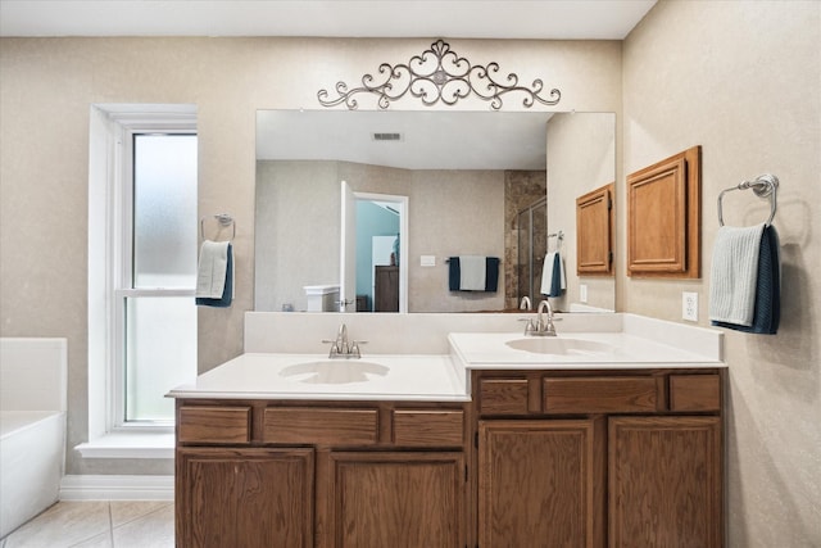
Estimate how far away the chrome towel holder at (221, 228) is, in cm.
222.1
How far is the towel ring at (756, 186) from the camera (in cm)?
137.3
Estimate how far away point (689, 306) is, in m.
1.747
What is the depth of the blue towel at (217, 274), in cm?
215.6
